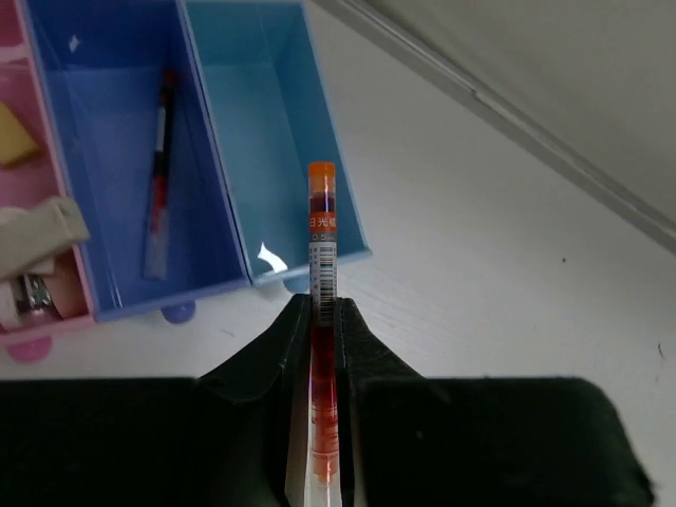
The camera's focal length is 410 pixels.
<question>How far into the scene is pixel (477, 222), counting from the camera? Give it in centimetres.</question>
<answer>37.7 centimetres</answer>
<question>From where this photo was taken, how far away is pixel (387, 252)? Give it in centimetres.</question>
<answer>33.8 centimetres</answer>
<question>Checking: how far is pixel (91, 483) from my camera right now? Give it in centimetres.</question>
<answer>2.9 centimetres</answer>
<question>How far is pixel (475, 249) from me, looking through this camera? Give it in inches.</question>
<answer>14.6 inches</answer>
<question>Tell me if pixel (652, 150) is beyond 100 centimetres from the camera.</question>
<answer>No</answer>
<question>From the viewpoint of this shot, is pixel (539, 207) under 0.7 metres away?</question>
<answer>Yes</answer>
